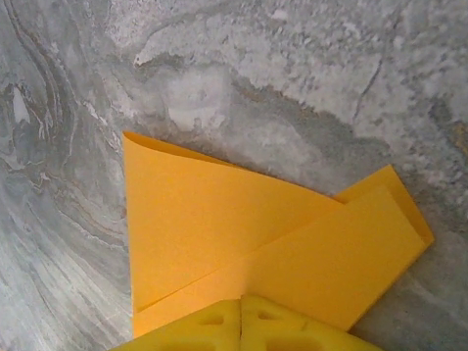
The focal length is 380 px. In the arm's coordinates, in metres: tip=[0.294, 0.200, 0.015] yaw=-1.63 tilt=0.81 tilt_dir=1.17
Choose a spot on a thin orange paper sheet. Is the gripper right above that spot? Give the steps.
Thin orange paper sheet: at (221, 230)
Where the gripper would land: (249, 312)
Gap right in the picture: about -0.005 m
Gap up in the picture: about 0.021 m
Picture right, in the arm's axes = (cos(yaw), sin(yaw)) = (cos(-1.63), sin(-1.63)) = (-0.059, -0.998)
Picture up, in the arm's axes = (-sin(yaw), cos(yaw)) = (0.998, -0.059)
Move = gap right * picture right + gap up * picture up = -0.005 * (-0.059, -0.998) + 0.021 * (0.998, -0.059) = (0.021, 0.004) m
Goal = tip + move = (0.294, 0.200) + (0.021, 0.004) = (0.315, 0.204) m
Length of the move = sqrt(0.021^2 + 0.004^2) = 0.021 m
Lined up (within 0.02 m)? 0.021 >= 0.02, so no
